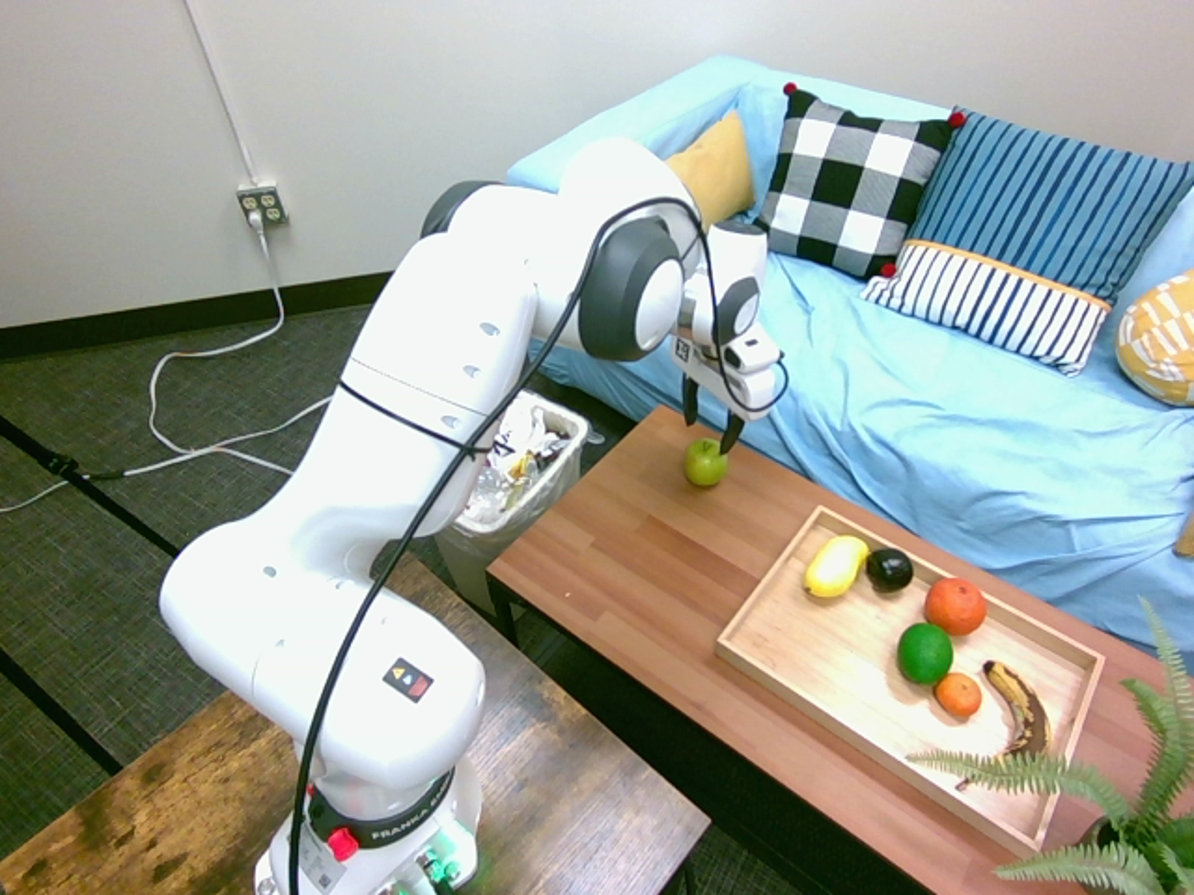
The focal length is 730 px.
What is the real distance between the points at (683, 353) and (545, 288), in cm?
61.6
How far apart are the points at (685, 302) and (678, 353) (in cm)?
24.1
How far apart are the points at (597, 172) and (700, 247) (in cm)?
14.3
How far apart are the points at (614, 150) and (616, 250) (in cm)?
13.5
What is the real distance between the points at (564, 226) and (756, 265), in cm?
47.5
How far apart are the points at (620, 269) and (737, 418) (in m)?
0.597
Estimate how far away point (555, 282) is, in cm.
52.8
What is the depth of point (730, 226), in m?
0.933
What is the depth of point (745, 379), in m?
0.997
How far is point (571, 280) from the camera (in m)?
0.522
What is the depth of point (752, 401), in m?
1.007
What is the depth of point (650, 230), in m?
0.536
